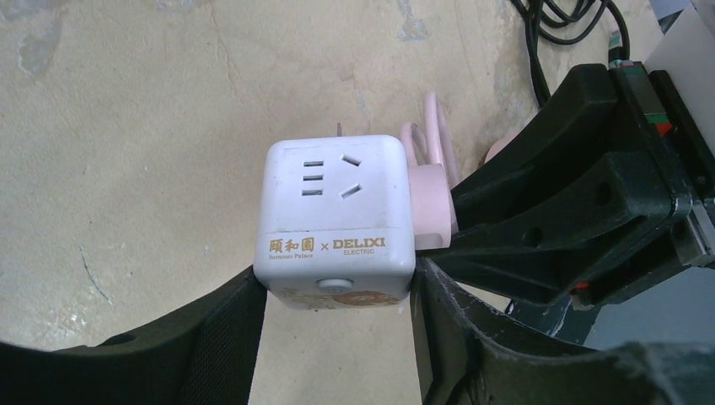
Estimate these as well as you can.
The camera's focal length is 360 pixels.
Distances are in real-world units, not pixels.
Q1. Between the spot at pixel x=498, y=186 and the spot at pixel x=79, y=27, how far is it? Round it.
A1. 23 centimetres

Q2. Between the spot at pixel x=585, y=207 and the spot at pixel x=48, y=344, how far is it? Round it.
A2. 26 centimetres

Q3. Between the spot at pixel x=215, y=72 and the spot at pixel x=240, y=229, how far is it? Round it.
A3. 10 centimetres

Q4. Can you tell if the spot at pixel x=585, y=207 is closer to the camera than the spot at pixel x=240, y=229? (yes/no)
A4. yes

Q5. What's the depth to the spot at pixel x=215, y=72? Round it.
A5. 23 centimetres

Q6. depth from camera for the spot at pixel x=79, y=27
Round it.
A6. 19 centimetres

Q7. Estimate the camera's range to the spot at pixel x=39, y=32. Round it.
A7. 19 centimetres

Q8. Estimate the distance from the camera to the spot at pixel x=498, y=186. Round it.
A8. 17 centimetres

